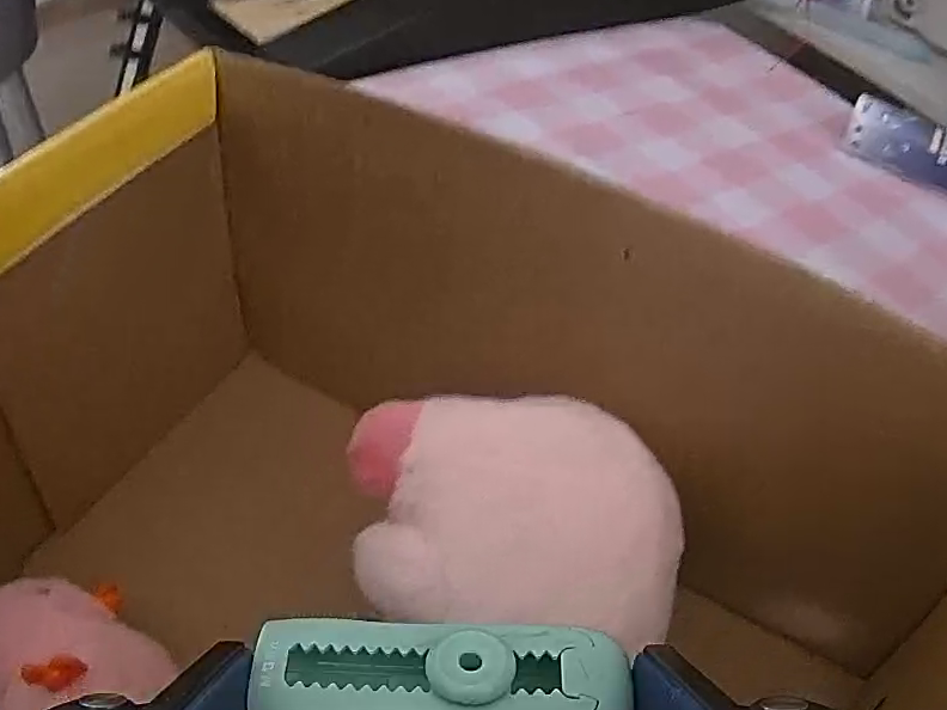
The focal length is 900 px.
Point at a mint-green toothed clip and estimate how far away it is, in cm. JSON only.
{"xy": [335, 689], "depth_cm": 12.5}
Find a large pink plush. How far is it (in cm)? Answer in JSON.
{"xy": [49, 640], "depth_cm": 18.0}
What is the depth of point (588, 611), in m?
0.18
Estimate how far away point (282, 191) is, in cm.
24.0
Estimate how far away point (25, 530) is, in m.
0.24
